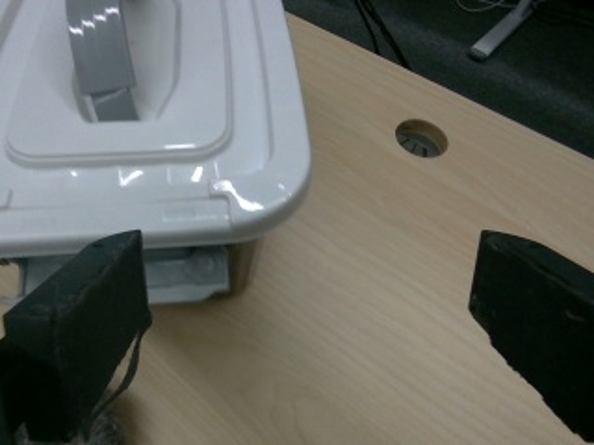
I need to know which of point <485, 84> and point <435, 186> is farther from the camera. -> point <485, 84>
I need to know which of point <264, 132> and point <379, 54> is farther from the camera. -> point <379, 54>
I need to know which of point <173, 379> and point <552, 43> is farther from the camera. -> point <552, 43>
